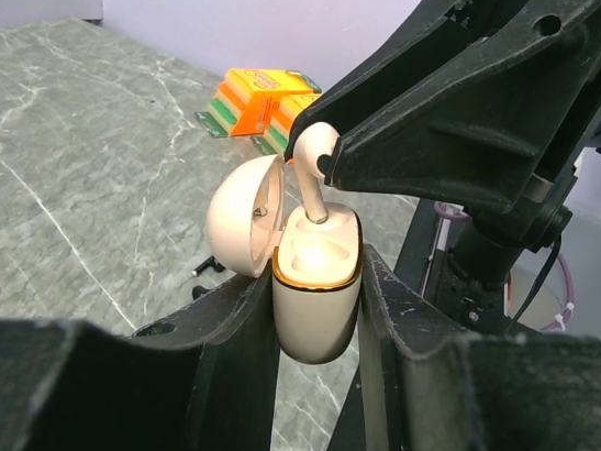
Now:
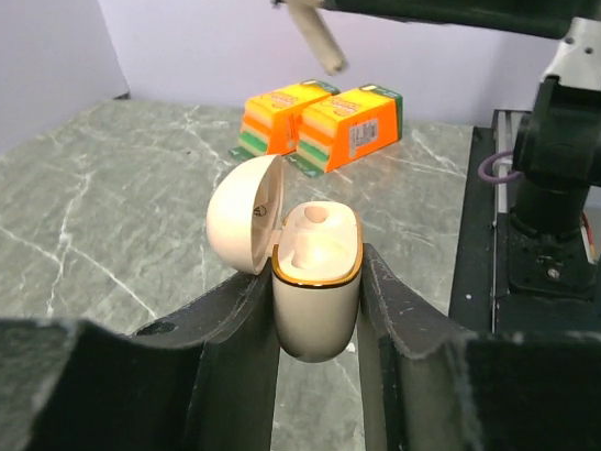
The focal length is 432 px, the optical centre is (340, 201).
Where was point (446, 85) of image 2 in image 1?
hidden
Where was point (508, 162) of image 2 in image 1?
[456, 206]
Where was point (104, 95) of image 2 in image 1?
[75, 13]
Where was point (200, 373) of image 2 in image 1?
on the gripper
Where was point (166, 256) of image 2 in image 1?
[104, 198]
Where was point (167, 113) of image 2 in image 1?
[139, 55]
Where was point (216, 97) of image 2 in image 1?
[195, 56]
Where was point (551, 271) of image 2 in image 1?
[471, 313]
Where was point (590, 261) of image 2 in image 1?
[506, 314]
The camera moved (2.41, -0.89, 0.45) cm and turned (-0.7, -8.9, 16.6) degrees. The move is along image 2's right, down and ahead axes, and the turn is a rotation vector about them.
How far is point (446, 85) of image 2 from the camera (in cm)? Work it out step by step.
Match in image 1: hidden, so can't triangulate
Depth ≈ 68.3 cm
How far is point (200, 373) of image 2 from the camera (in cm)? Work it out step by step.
Match in image 1: it moves with the camera, so can't triangulate
Depth ≈ 5.7 cm
